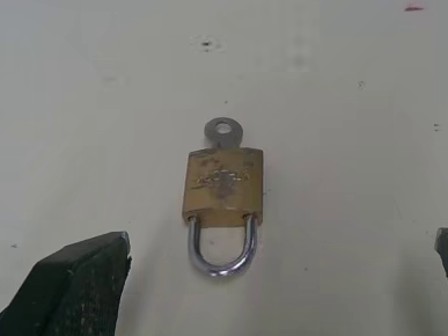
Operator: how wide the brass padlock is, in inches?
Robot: 1 inch
